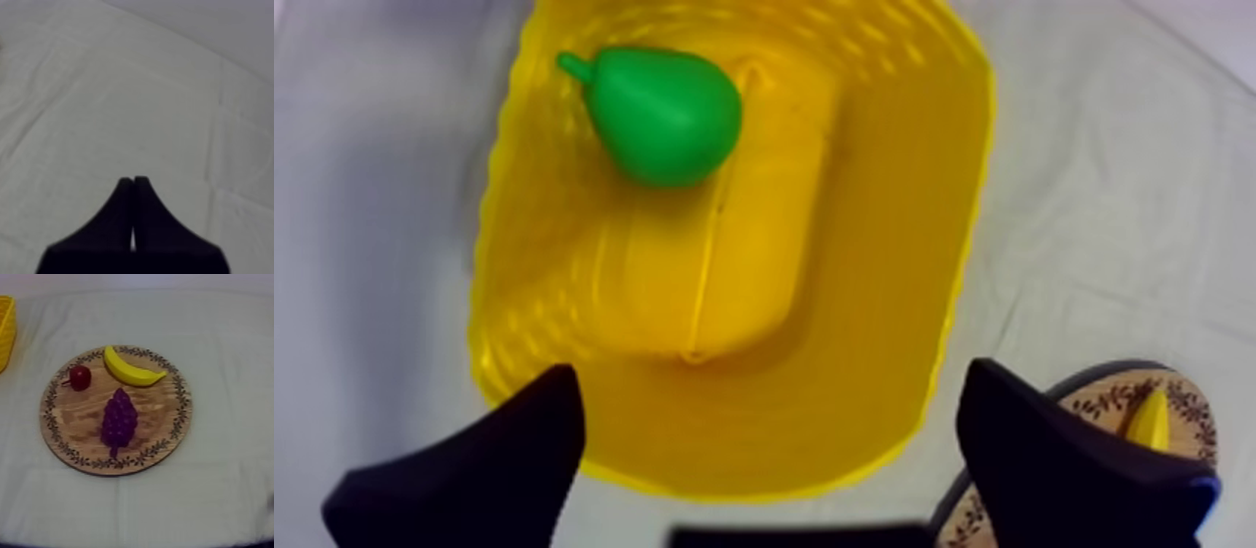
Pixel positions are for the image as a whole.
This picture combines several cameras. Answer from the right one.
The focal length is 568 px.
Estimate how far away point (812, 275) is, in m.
0.316
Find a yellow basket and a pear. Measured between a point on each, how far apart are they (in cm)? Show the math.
Yellow basket: at (941, 262), depth ≈ 23.3 cm
Pear: at (662, 114), depth ≈ 23.5 cm
Gap across the image ≈ 13.5 cm
Depth gap = 23.5 - 23.3 = 0.2 cm
Total distance = √(gap across the image² + depth gap²) = √(13.5² + 0.2²) = 13.5 cm
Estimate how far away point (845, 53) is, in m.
0.269
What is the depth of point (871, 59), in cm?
25.9
